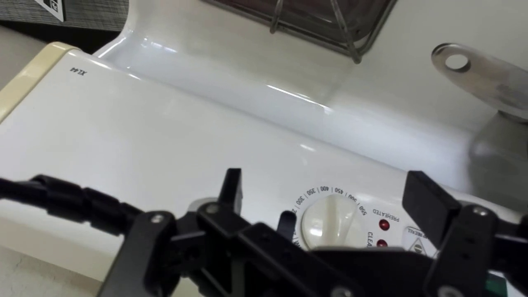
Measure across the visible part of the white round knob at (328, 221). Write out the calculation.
Actual size ≈ 4.5 cm
Edge pixels: (301, 222), (356, 220)
Apparent size = √((356 − 301)² + (222 − 220)²) = 55 px
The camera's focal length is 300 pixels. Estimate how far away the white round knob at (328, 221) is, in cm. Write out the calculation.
Distance from the camera = focal length × actual size / apparent size = 300 × 4.5 / 55 = 24.5 cm
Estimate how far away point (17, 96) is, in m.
0.25
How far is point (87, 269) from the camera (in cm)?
24.4
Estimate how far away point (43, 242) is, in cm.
22.9
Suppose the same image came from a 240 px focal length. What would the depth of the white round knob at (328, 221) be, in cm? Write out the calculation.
Distance from the camera = focal length × actual size / apparent size = 240 × 4.5 / 55 = 19.6 cm
